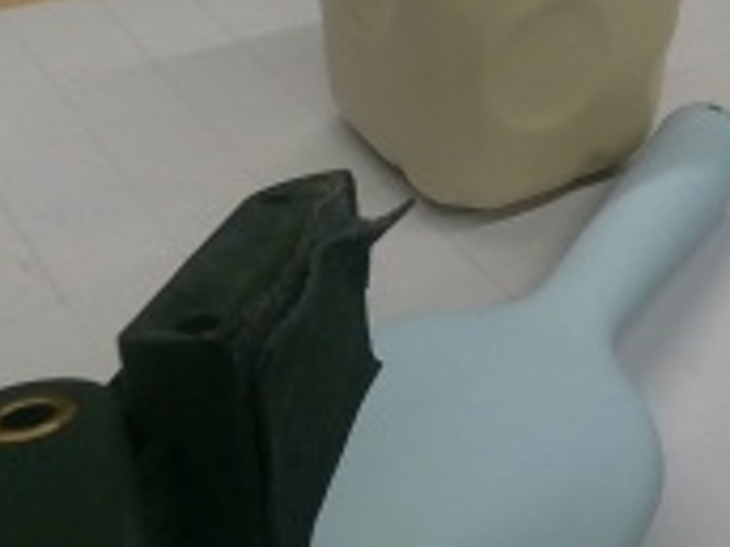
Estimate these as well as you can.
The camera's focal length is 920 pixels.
**Question:** Which one is farther, camera-wise: the surface at (617, 320) or the surface at (558, 489)? Return JSON.
**Answer:** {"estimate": "surface at (617, 320)"}

**Question:** What depth does the camera see the surface at (418, 167) at, in meters? Return JSON.
**Answer:** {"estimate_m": 0.257}

**Question:** What's the camera's distance to the surface at (541, 324), in meters? Return JSON.
**Answer:** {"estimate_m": 0.182}

**Question:** Which is the far one, the surface at (354, 146) or the surface at (626, 396)? Return JSON.
**Answer:** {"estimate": "surface at (354, 146)"}

